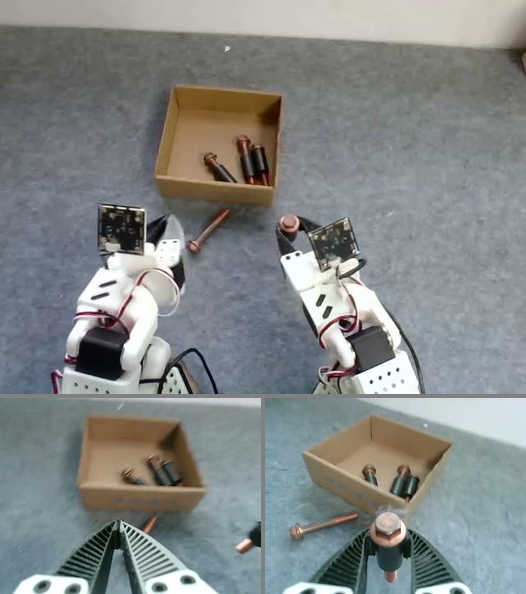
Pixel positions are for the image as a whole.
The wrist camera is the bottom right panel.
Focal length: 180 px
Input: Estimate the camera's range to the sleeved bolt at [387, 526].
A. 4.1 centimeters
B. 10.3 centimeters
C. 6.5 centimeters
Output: B
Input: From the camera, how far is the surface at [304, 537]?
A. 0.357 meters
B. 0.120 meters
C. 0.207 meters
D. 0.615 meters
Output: C
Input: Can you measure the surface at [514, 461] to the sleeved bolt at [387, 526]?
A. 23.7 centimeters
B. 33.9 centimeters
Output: B
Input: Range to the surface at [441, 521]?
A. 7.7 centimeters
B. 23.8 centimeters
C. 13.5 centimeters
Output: B
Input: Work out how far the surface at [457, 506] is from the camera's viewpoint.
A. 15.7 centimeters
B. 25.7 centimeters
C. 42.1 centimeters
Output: B
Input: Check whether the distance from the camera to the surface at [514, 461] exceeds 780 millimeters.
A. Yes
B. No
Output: B
